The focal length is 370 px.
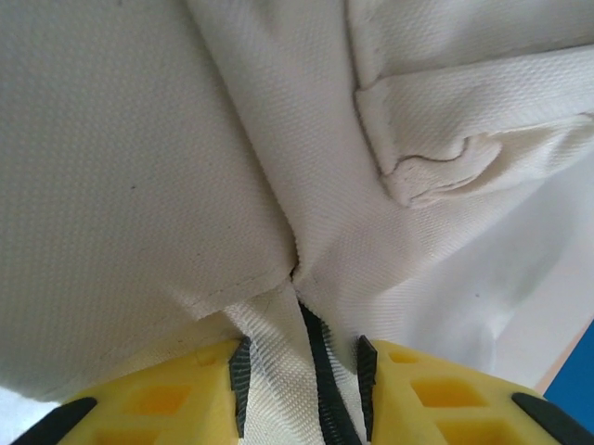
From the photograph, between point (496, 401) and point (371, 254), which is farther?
point (371, 254)

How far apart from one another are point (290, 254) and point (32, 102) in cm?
5.7

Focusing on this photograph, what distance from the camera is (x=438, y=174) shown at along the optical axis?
8.8 centimetres

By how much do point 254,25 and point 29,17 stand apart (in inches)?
1.39

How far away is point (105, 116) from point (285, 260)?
0.153ft

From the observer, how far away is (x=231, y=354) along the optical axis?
0.264 ft

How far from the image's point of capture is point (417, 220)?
0.324 feet

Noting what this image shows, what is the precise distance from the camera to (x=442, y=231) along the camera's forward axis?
0.10 meters

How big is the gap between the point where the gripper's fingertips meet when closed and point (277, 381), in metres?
0.01

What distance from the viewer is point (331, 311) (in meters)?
0.09

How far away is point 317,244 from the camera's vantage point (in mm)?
83

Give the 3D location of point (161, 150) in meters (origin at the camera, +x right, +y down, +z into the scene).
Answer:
(-0.026, -0.014, 0.070)

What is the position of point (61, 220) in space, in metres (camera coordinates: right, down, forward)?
(-0.044, 0.000, 0.068)

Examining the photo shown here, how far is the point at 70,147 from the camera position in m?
0.06

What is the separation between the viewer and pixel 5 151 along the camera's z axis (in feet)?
0.20

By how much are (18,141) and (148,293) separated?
0.120ft

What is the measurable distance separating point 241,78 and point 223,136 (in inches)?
0.50

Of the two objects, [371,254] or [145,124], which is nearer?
[145,124]

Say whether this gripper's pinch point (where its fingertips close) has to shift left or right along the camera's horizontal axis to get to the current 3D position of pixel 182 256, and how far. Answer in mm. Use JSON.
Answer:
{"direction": "left", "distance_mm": 26}

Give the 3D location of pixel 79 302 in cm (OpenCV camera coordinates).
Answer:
(-4.5, 1.7, 7.4)

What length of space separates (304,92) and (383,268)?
0.168 feet

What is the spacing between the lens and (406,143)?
0.273ft

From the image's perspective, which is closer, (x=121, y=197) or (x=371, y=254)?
(x=121, y=197)

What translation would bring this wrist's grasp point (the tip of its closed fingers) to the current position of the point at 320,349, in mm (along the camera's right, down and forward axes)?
(4, 0, 4)
